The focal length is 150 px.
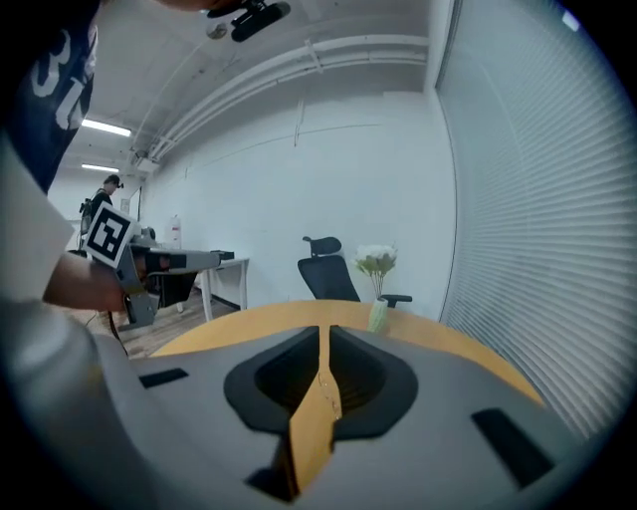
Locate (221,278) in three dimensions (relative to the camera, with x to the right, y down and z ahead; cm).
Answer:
(-141.8, 33.4, 187.6)

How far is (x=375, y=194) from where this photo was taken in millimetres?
1152

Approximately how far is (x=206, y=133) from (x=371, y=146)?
113.11 inches

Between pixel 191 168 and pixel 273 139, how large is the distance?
1.931 meters

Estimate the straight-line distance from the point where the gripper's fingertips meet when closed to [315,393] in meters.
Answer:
0.271

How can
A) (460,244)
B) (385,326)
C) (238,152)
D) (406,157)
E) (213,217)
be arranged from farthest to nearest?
(213,217)
(238,152)
(406,157)
(460,244)
(385,326)

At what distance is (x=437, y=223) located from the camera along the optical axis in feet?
3.196

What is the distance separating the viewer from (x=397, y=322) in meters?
0.532

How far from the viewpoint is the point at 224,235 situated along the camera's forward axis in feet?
5.893

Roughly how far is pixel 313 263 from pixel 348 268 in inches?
14.85

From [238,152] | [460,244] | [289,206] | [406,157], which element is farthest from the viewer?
[238,152]

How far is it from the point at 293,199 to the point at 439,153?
136.2cm

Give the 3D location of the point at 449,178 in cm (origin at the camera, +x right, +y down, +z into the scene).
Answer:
(97.4, -58.2, 87.9)

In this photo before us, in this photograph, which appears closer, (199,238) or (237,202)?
(237,202)

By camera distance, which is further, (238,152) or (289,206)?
(238,152)

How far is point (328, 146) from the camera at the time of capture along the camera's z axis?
1249 mm

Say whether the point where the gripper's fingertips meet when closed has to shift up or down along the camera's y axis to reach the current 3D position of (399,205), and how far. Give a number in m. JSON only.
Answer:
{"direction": "up", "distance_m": 0.442}

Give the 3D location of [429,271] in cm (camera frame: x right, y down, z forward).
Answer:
(84.0, 13.1, 103.3)

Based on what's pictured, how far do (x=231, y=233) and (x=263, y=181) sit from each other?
0.777 meters

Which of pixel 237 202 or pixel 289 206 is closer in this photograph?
pixel 289 206

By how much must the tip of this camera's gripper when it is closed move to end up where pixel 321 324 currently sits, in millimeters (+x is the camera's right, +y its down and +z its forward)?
(6, 201, 415)

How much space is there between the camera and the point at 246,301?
1.794 meters

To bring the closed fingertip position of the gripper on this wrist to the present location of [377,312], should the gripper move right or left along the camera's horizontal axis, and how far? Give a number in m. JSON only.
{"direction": "right", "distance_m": 0.178}

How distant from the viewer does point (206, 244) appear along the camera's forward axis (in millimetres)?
1953

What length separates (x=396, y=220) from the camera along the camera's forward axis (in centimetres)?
111.1

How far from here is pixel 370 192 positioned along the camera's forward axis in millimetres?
1165

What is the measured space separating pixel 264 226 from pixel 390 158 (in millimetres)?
1389
